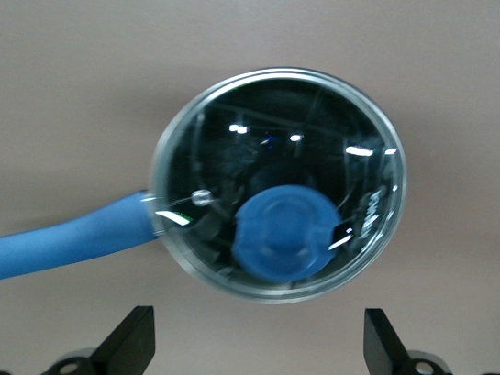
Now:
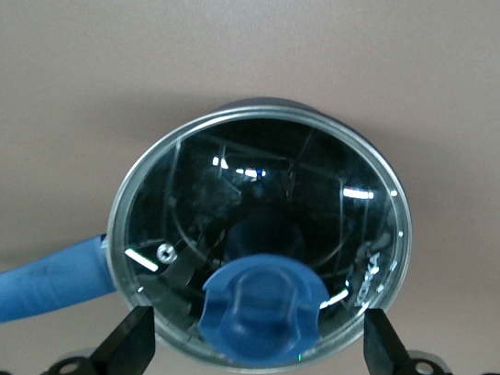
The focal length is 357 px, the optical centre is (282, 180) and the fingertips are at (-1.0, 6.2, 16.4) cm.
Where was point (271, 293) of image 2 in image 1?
[291, 221]
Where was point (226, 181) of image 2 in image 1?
[242, 144]
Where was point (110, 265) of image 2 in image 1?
[151, 216]
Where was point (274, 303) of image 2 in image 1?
[294, 228]
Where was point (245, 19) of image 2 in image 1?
out of view
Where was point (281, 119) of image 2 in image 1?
[293, 79]
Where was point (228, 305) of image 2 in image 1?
[259, 231]
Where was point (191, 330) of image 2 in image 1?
[220, 272]
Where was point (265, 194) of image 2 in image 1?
[278, 154]
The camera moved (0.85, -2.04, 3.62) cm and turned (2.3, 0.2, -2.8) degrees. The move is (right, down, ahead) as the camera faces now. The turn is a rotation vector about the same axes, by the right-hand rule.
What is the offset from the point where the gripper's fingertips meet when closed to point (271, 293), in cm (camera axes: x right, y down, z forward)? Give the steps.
In image 1: (291, 221)
Lens distortion: small
With the camera's turn undone = (291, 221) rotated by (-2.3, -0.2, 2.8) degrees = (287, 236)
Parallax in y = 236 - 293 = -57 px
Pixels from centre = 236 - 180 = 56 px
Depth = (focal length * move down - pixels from centre * move ahead) / parallax = (357 * (-2.04) - 56 * 3.62) / (-57) = (-728.28 - 202.72) / (-57) = -931 / (-57) = 16.3 cm
Right of the camera = (x - centre x) * depth / focal length = (271 - 282) * 16.3 / 357 = -0.5 cm
Down from the camera = (y - centre y) * depth / focal length = (293 - 180) * 16.3 / 357 = 5.2 cm
Offset = (right, down, depth) - fingertips = (-0.5, 5.2, 16.3) - (-1.0, 6.2, 16.4) = (0.5, -1.0, -0.1) cm
Would the fingertips close on that exact spot? yes
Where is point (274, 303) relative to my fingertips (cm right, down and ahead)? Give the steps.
In image 1: (294, 228)
Lens distortion: small
With the camera's turn undone = (294, 228) rotated by (-2.3, -0.2, 2.8) degrees = (290, 243)
Parallax in y = 243 - 303 = -60 px
Pixels from centre = 243 - 180 = 63 px
Depth = (focal length * move down - pixels from centre * move ahead) / parallax = (357 * (-2.04) - 63 * 3.62) / (-60) = (-728.28 - 228.06) / (-60) = -956.34 / (-60) = 15.9 cm
Right of the camera = (x - centre x) * depth / focal length = (274 - 282) * 15.9 / 357 = -0.4 cm
Down from the camera = (y - centre y) * depth / focal length = (303 - 180) * 15.9 / 357 = 5.5 cm
Offset = (right, down, depth) - fingertips = (-0.4, 5.5, 15.9) - (-1.0, 6.2, 16.4) = (0.6, -0.7, -0.5) cm
Would the fingertips close on that exact spot? yes
